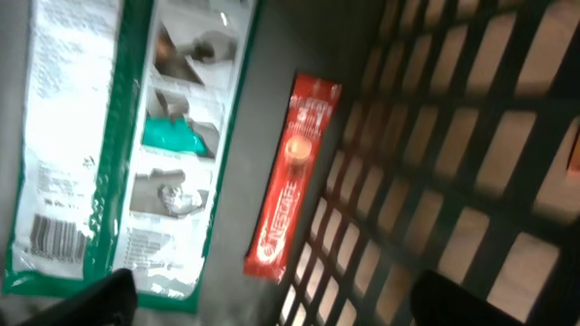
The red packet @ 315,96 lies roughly 164 mm from the fingertips.
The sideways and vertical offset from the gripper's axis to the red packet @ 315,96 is 32 mm right and 23 mm up.
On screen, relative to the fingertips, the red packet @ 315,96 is higher.
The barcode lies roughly 201 mm from the fingertips.
